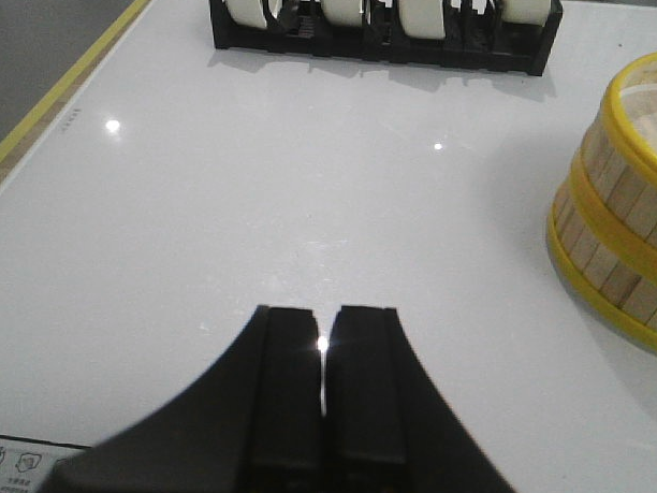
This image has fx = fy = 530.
**Question:** I want the one farther from the camera, point (428, 238) or point (602, 169).
**Answer:** point (428, 238)

**Question:** I want the one farther from the camera, point (450, 48) or point (398, 235).
**Answer:** point (450, 48)

**Question:** I want the one farther from the camera, point (488, 44) or point (338, 149).
**Answer:** point (488, 44)

**Question:** Determine whether point (479, 110) is positioned at a distance of less than 100 cm from the camera. Write 1 for yes and 0 for no.
**Answer:** 1

**Question:** Distance from point (428, 238) to point (488, 44)?
**Answer:** 32.2 cm

